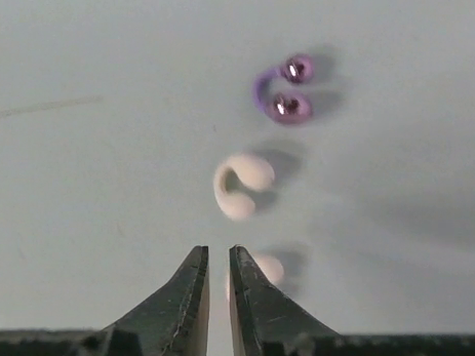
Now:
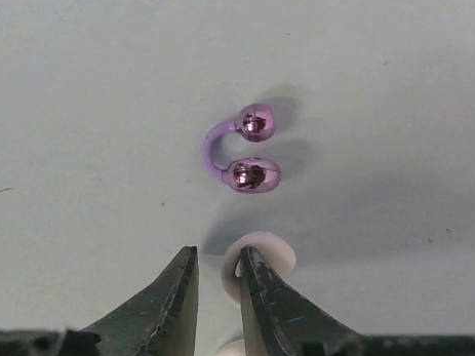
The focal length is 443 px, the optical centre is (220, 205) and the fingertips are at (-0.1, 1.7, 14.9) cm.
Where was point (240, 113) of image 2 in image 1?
[287, 60]
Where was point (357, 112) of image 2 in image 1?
[386, 75]
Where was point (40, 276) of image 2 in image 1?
[110, 173]
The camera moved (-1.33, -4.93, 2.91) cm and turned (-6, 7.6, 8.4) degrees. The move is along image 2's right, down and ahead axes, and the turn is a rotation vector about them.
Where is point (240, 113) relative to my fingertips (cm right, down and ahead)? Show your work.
Same point in image 1: (287, 60)
Lens distortion: small
Corrected for the turn = (287, 60) rotated by (6, -7.6, -8.4) degrees = (203, 4)
Shift in y = 4 − 113 = -109 px
Pixels from centre = 4 − 205 = -201 px
Depth = (focal length × move down − pixels from centre × move ahead) / shift = (443 × (-4.93) − (-201) × 2.91) / (-109) = (-2183.99 − (-584.91)) / (-109) = -1599.08 / (-109) = 14.7 cm
Right of the camera = (x − centre x) × depth / focal length = (240 − 220) × 14.7 / 443 = 0.7 cm
Down from the camera = (y − centre y) × depth / focal length = (113 − 205) × 14.7 / 443 = -3.1 cm
Offset = (right, down, depth) − fingertips = (0.7, -3.1, 14.7) − (-0.1, 1.7, 14.9) = (0.8, -4.8, -0.2) cm
Between the fingers? no
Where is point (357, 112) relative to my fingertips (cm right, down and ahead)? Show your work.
Same point in image 1: (386, 75)
Lens distortion: small
Corrected for the turn = (386, 75) rotated by (6, -7.6, -8.4) degrees = (303, 10)
Shift in y = 10 − 112 = -102 px
Pixels from centre = 10 − 205 = -195 px
Depth = (focal length × move down − pixels from centre × move ahead) / shift = (443 × (-4.93) − (-195) × 2.91) / (-102) = (-2183.99 − (-567.45)) / (-102) = -1616.54 / (-102) = 15.8 cm
Right of the camera = (x − centre x) × depth / focal length = (357 − 220) × 15.8 / 443 = 4.9 cm
Down from the camera = (y − centre y) × depth / focal length = (112 − 205) × 15.8 / 443 = -3.3 cm
Offset = (right, down, depth) − fingertips = (4.9, -3.3, 15.8) − (-0.1, 1.7, 14.9) = (5.0, -5.0, 0.9) cm
Between the fingers? no
